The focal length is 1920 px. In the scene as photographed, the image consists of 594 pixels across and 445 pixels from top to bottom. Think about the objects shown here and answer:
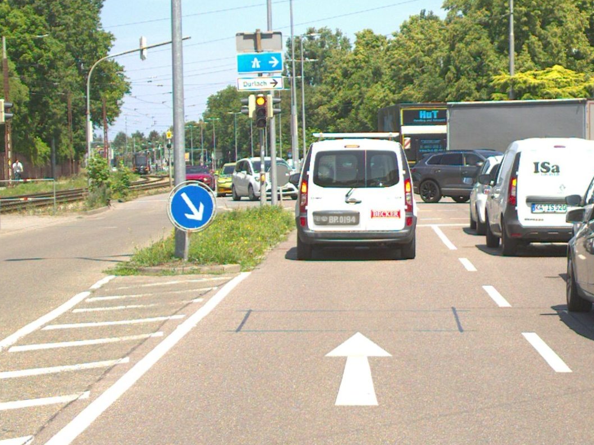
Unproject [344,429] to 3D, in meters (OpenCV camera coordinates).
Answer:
(0.27, 1.15, 10.75)

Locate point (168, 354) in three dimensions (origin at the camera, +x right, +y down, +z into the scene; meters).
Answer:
(-0.98, 1.01, 14.76)

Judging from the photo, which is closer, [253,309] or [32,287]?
[253,309]

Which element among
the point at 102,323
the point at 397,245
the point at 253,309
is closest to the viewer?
the point at 102,323

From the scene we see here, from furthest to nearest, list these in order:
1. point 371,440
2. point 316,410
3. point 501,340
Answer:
point 501,340
point 316,410
point 371,440

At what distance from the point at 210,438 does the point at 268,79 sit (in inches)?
1552

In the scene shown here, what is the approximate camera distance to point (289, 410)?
11577 millimetres

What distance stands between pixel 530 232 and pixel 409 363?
47.9 feet

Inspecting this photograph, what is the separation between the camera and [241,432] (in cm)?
1059

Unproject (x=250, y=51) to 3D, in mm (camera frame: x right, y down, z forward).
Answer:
(-1195, -4396, 49598)

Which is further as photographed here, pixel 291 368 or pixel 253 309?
pixel 253 309

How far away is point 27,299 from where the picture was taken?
2127 centimetres

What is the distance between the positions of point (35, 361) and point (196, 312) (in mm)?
4608

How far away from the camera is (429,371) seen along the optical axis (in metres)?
13.6

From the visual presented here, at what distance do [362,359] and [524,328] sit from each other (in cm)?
312

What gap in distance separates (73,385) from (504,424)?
319 cm

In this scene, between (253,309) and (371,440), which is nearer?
(371,440)

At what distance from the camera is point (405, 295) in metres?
21.1

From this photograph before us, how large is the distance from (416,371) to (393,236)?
1395 centimetres

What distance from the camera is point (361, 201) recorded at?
27.7 metres

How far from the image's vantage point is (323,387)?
12740 millimetres

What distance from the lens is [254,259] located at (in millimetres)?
25914

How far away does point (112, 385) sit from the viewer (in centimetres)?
1283
